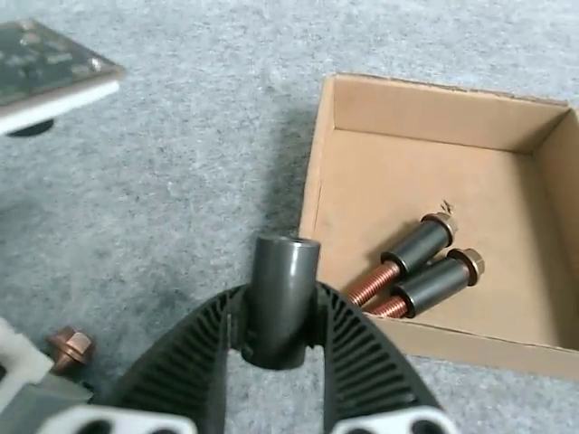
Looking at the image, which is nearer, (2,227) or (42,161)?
(2,227)

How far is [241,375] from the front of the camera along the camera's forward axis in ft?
0.557

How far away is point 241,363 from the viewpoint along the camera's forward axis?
0.173m

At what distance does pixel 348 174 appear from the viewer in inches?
9.63

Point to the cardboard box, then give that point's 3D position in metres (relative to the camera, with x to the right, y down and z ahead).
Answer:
[426, 108], at (0.077, -0.065, 0.247)

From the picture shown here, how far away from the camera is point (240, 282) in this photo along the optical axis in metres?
0.196

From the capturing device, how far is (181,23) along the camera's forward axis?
1.118 feet

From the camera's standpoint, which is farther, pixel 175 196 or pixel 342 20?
pixel 342 20

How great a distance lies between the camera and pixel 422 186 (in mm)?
242

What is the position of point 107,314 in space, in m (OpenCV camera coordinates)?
(-0.086, 0.044, 0.183)

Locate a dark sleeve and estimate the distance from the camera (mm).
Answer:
[285, 268], 102 mm

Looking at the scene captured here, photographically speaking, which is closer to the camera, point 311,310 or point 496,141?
point 311,310

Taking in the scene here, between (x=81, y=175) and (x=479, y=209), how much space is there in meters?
0.227

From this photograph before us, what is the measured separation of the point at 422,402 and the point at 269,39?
1.047 feet

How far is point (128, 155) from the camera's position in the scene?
0.801ft

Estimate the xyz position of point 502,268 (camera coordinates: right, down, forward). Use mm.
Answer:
(104, 27, 210)

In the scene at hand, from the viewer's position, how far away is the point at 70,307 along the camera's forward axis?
0.184m

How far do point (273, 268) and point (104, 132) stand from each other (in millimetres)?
201

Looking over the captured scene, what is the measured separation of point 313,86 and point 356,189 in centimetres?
10.4
